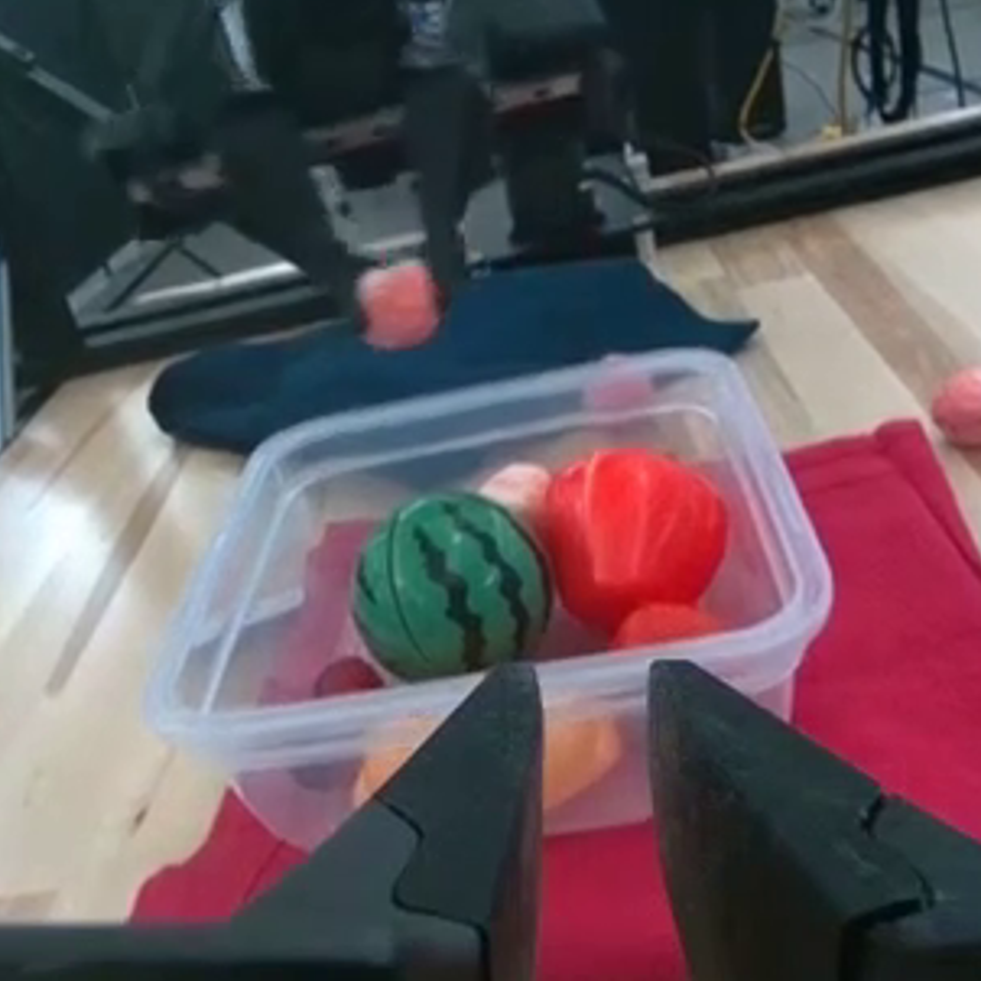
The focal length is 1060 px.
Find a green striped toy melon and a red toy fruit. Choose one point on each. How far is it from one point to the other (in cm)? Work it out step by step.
Green striped toy melon: at (449, 576), depth ≈ 30.5 cm
Red toy fruit: at (631, 514), depth ≈ 32.2 cm
Difference in the image plane ≈ 5.8 cm
Depth difference = 32.2 - 30.5 = 1.7 cm
Total distance = √(difference in the image plane² + depth difference²) = √(5.8² + 1.7²) = 6.0 cm
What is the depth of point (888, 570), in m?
0.336
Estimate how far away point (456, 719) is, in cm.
9.0
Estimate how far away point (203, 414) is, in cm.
57.0
